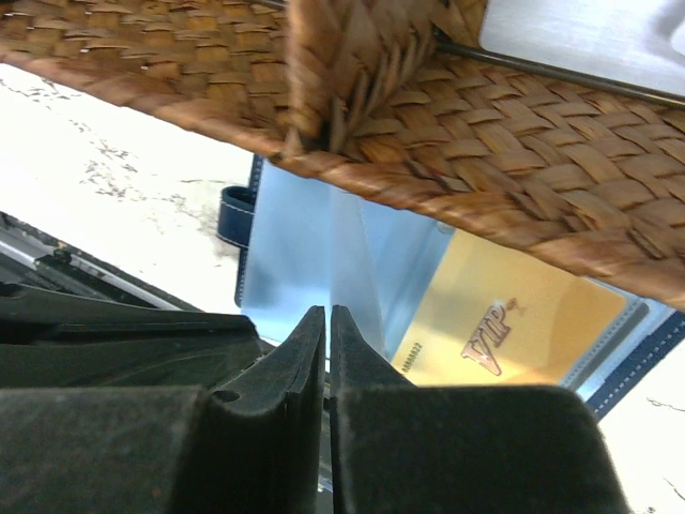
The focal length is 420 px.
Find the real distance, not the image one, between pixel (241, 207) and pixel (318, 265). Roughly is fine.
0.04 metres
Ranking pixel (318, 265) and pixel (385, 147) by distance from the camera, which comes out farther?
pixel (318, 265)
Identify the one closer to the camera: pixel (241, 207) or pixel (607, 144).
pixel (607, 144)
